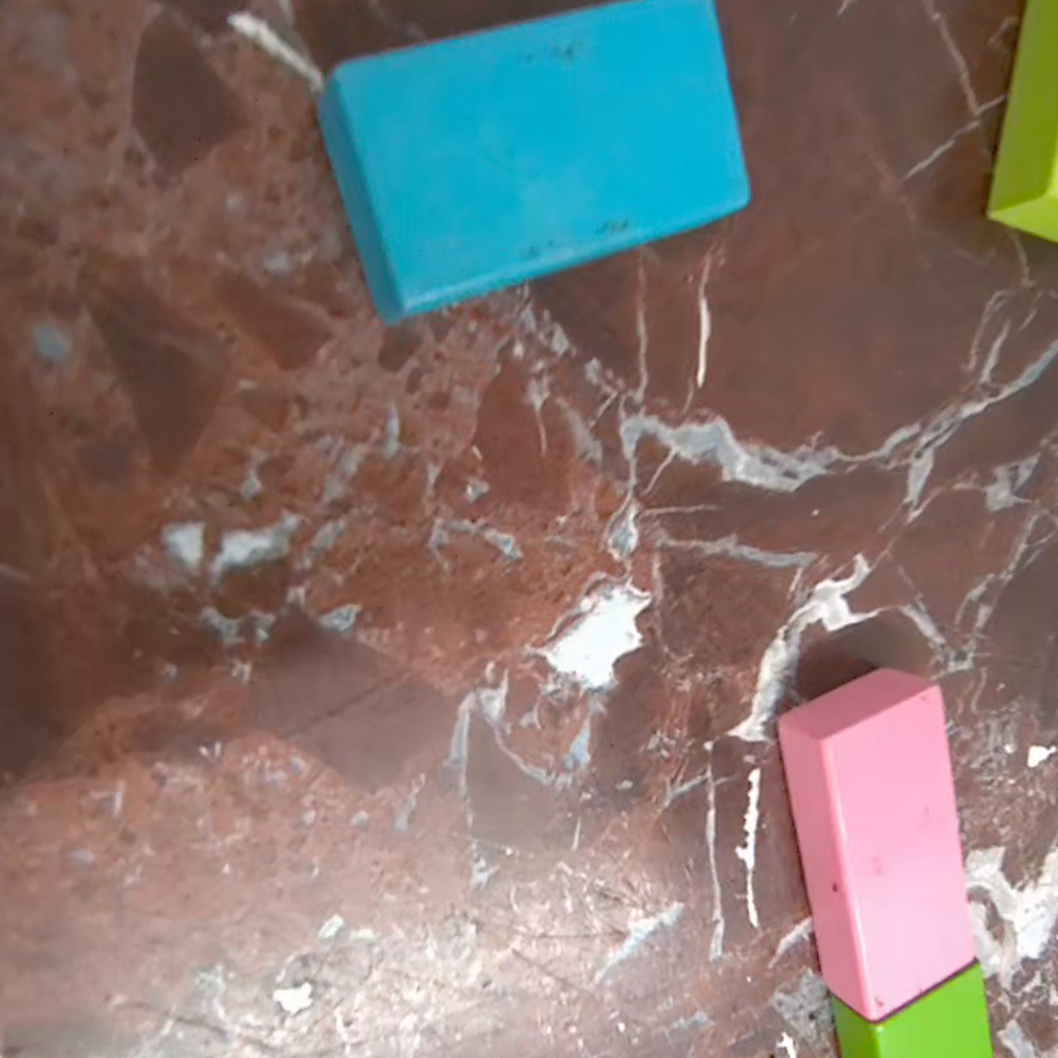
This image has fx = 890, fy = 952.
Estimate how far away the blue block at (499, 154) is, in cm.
13.7
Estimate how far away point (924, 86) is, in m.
0.166
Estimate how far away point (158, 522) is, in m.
0.131
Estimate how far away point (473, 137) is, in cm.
12.4
